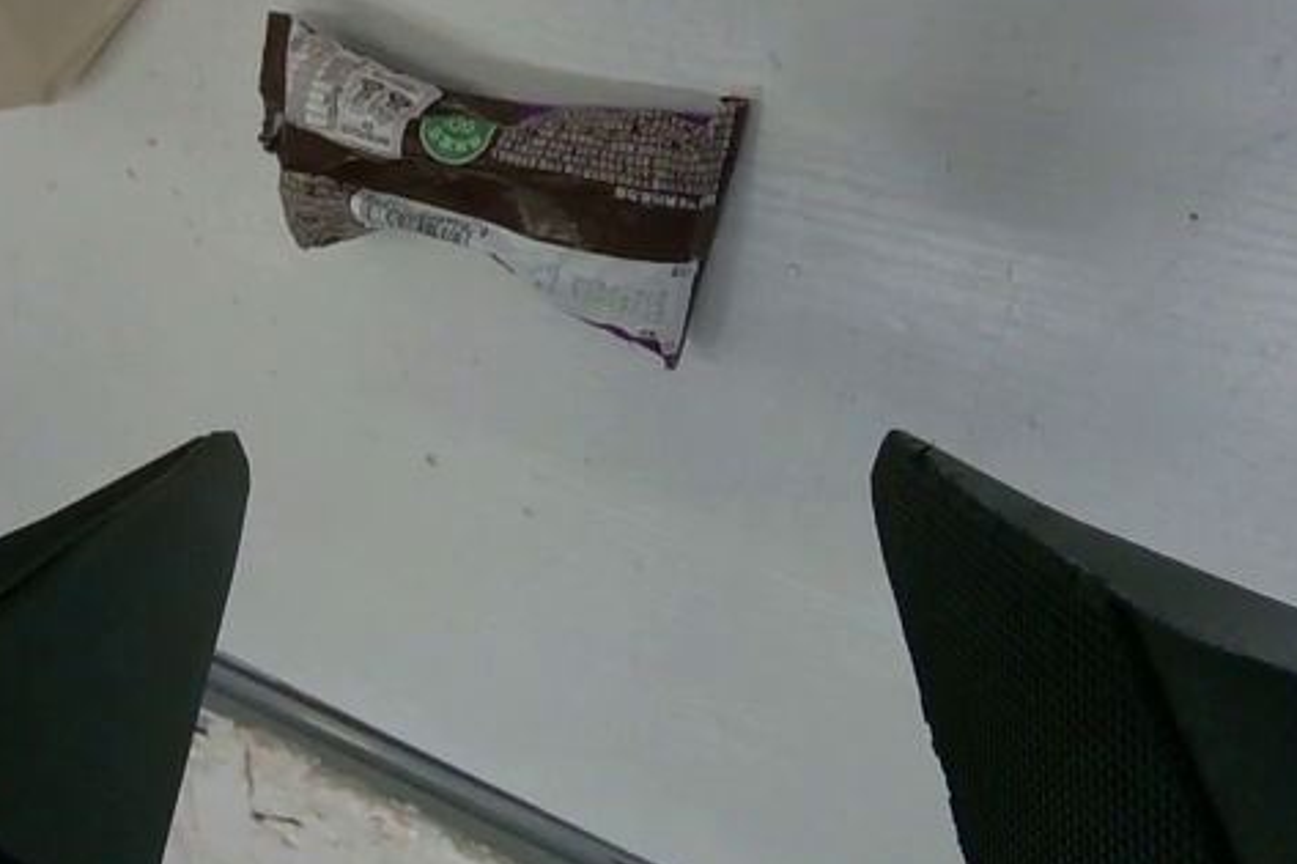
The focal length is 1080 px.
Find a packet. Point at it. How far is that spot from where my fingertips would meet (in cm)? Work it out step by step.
Where the fingertips would meet: pixel (551, 429), depth ≈ 14.9 cm
Packet: pixel (590, 201), depth ≈ 22.3 cm
Forward = object depth − fingertip depth = 22.3 − 14.9 = 7.4 cm
Right of the fingertips ≈ 0.7 cm
Down from the fingertips ≈ -3.8 cm
Straight-line distance = √(forward² + right² + down²) = √(7.4² + 0.7² + (-3.8)²) = 8.3 cm
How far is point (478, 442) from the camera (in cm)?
29.7
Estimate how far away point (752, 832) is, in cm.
30.2
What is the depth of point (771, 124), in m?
0.228
